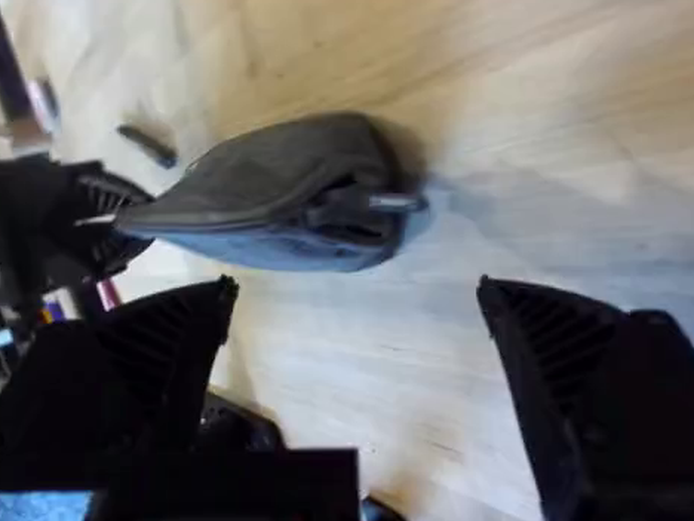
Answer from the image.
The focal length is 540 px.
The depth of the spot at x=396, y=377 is 33.9 centimetres.
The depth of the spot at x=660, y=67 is 16.9 centimetres.
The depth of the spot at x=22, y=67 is 93.6 centimetres.
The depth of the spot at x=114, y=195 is 38.4 centimetres.
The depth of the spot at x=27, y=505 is 10.5 centimetres.
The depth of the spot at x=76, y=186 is 37.9 centimetres.
